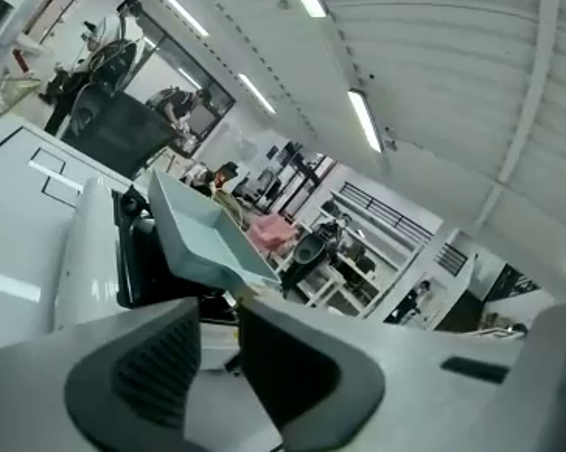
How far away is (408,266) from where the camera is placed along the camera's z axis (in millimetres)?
3759

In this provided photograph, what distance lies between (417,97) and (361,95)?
66.0 centimetres

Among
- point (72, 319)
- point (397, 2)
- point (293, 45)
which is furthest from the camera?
point (293, 45)

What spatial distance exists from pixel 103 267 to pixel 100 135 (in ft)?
4.28

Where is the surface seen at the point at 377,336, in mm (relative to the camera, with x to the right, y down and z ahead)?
(31, 35, 75)

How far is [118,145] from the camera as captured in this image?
1.12 meters

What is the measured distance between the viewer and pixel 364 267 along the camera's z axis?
3943 mm

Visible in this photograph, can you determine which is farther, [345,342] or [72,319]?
[72,319]

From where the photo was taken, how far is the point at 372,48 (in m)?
2.14

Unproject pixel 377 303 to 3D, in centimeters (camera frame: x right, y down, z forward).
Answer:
(148.1, 121.4, 370.4)

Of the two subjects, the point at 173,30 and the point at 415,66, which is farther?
the point at 173,30

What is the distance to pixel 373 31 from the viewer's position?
1901mm

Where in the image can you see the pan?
[199, 246]

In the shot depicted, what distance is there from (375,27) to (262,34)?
1.99 m

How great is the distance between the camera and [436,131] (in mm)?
2724

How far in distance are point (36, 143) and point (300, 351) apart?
0.60m

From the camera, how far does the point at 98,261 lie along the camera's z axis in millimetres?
168

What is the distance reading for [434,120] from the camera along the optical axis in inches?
100.79
